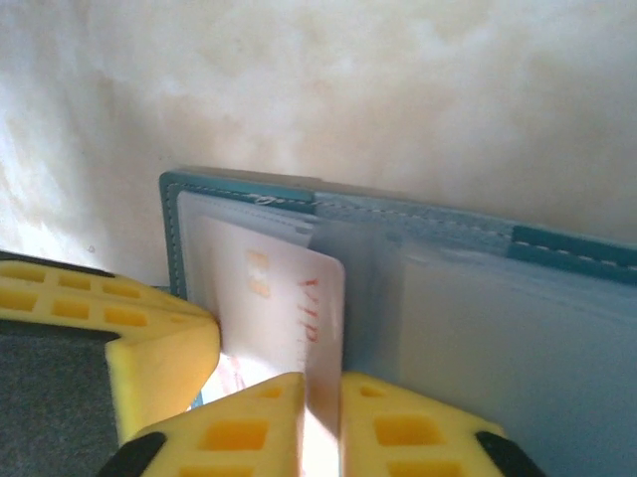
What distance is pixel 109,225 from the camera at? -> ~15.2cm
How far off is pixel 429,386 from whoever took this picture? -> ~8.3cm
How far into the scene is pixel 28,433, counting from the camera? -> ~7.6cm
